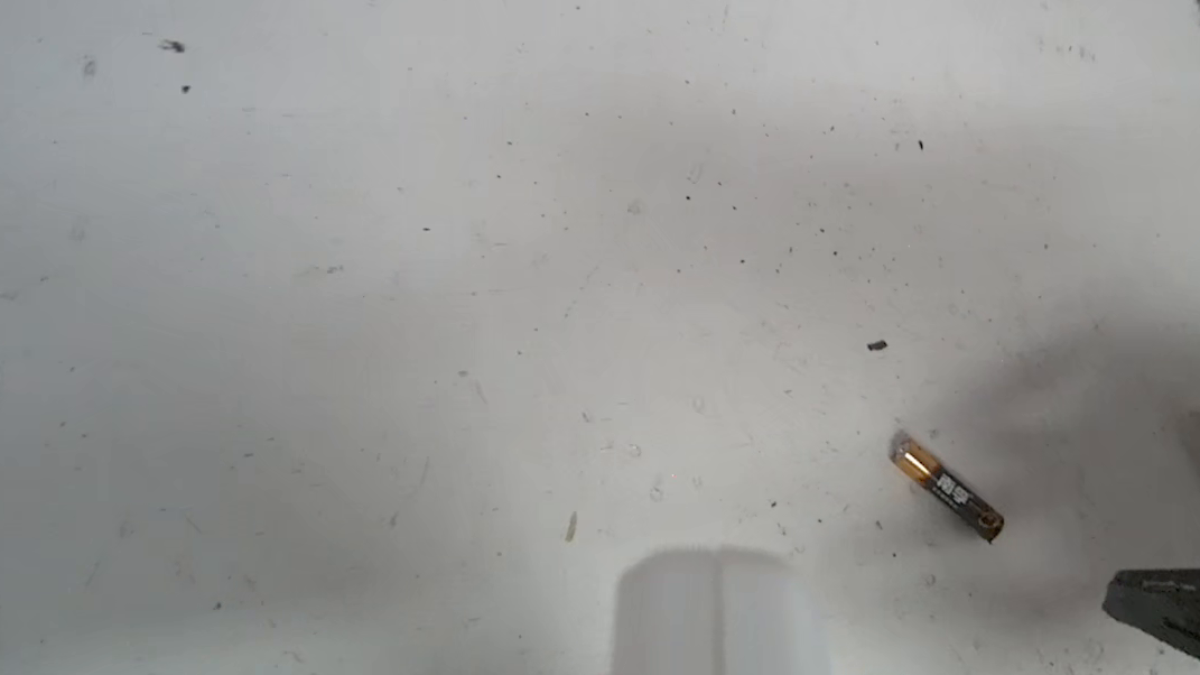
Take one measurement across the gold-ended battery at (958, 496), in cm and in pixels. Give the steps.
True size ≈ 4.6 cm
Edge pixels: (895, 444), (999, 530)
Size in pixels = sqrt((999 - 895)^2 + (530 - 444)^2) = 135 px
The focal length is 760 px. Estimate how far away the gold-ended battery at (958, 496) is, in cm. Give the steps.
Distance from the camera = focal length * true size / size in pixels = 760 * 4.6 / 135 = 25.9 cm
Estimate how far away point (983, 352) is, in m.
0.300
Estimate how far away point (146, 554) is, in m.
0.198
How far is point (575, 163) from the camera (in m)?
0.274
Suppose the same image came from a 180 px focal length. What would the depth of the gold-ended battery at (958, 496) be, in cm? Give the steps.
Distance from the camera = focal length * true size / size in pixels = 180 * 4.6 / 135 = 6.1 cm
